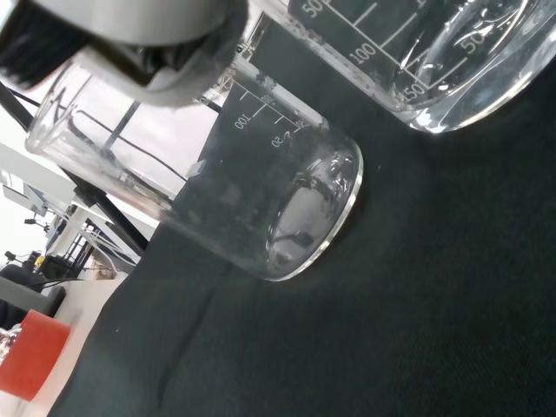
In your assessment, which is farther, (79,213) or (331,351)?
(79,213)

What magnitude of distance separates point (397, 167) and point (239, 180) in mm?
52

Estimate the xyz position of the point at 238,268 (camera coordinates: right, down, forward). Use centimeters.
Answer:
(-1.9, 2.7, 24.4)

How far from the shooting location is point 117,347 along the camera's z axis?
0.346 meters

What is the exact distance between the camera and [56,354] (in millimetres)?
520

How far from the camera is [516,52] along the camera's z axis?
136 mm

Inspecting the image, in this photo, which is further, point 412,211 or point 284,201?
point 284,201

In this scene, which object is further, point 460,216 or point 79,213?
point 79,213

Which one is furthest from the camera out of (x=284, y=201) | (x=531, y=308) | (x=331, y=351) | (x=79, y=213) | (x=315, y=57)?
(x=79, y=213)

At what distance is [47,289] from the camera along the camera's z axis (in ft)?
2.821

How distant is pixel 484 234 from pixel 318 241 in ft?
0.230

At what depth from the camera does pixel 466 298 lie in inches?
4.58

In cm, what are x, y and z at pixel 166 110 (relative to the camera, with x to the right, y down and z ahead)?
(-3.5, -3.0, 16.3)

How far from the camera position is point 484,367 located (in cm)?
10.3

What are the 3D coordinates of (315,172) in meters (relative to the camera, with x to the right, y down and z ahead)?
(0.012, -0.013, 0.186)

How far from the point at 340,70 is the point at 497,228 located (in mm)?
65

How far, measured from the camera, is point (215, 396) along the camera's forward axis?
19.2 centimetres

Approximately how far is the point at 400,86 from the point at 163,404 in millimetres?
166

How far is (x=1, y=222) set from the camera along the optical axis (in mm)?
1930

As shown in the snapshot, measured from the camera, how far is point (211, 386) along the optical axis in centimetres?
19.9

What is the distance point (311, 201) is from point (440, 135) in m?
0.049

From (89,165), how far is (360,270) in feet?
0.292

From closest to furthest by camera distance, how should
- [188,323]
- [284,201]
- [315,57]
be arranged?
[284,201] → [188,323] → [315,57]
